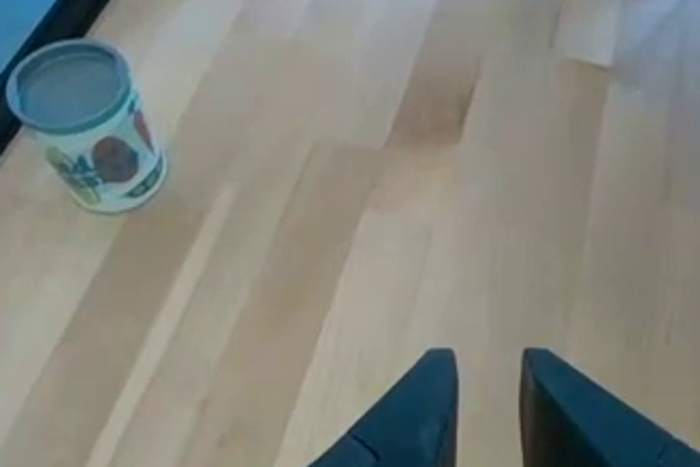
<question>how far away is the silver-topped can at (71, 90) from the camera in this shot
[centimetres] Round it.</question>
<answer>I'd say 38 centimetres.</answer>
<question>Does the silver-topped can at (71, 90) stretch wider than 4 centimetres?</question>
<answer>Yes.</answer>
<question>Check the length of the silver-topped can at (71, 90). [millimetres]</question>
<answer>100 millimetres or so.</answer>
